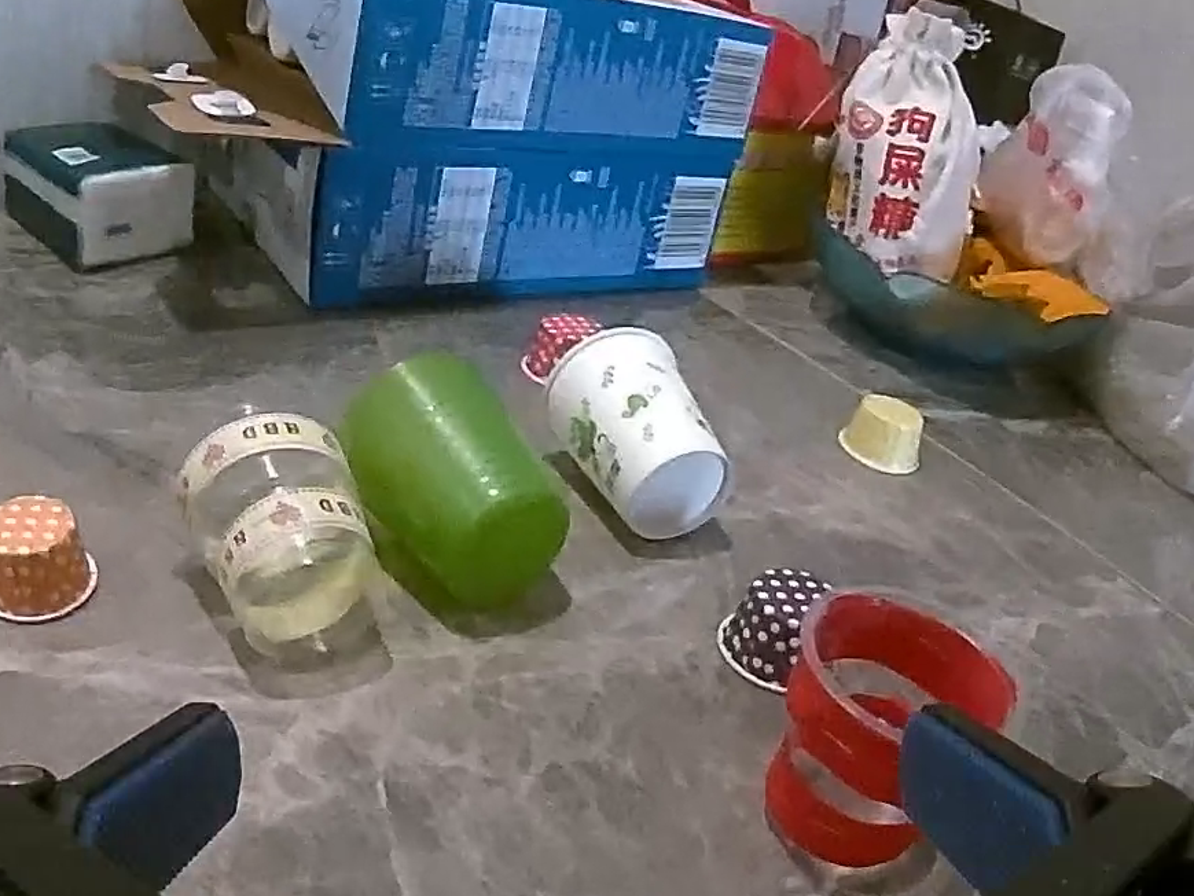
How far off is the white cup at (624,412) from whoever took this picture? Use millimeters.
Estimated at 431 mm.
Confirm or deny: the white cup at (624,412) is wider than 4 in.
no
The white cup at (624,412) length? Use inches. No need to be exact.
I'd guess 4 in.
